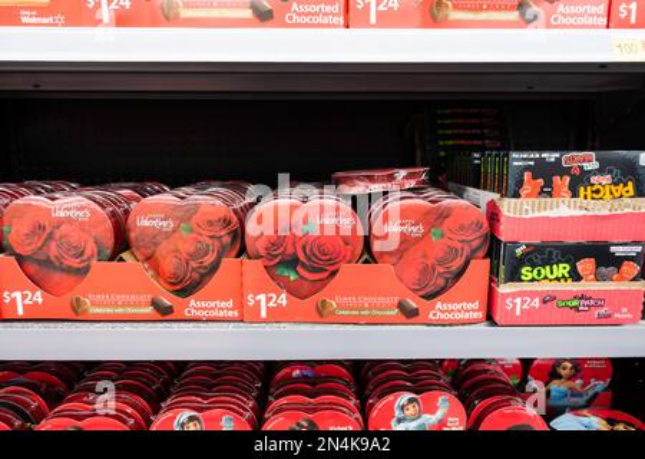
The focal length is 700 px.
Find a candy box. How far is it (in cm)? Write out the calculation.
Pixel: (417, 412)
Edge pixels: (369, 415), (465, 410)
Apparent size = √((465 − 369)² + (415 − 410)²) = 96 px
True size ≈ 11.5 cm
Distance = focal length × true size / apparent size = 700 × 11.5 / 96 = 83.9 cm
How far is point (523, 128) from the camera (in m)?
1.114
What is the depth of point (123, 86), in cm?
104.6
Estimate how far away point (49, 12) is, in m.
0.770
